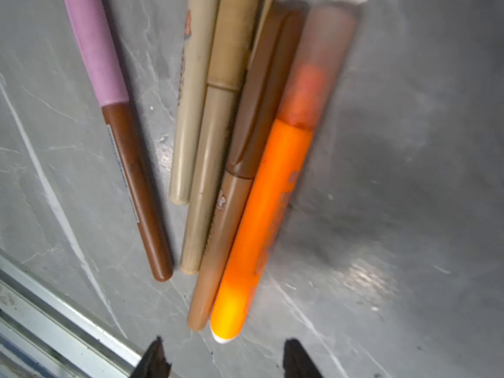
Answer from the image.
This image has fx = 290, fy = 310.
If the pink cap at 88,24 and the orange highlighter at 260,216 were both pushed rightward across the camera's view, which of the pink cap at 88,24 or the orange highlighter at 260,216 would be in the lead?
A: the pink cap
B: the orange highlighter
Answer: B
If a cloth is pulled across the picture starting from the right edge, which gets covered first: the orange highlighter at 260,216 or the pink cap at 88,24?
A: the orange highlighter
B: the pink cap
Answer: A
If a horizontal line sweeps down the photo from its top edge, which would it touch first, the pink cap at 88,24 or the orange highlighter at 260,216?
A: the orange highlighter
B: the pink cap
Answer: B
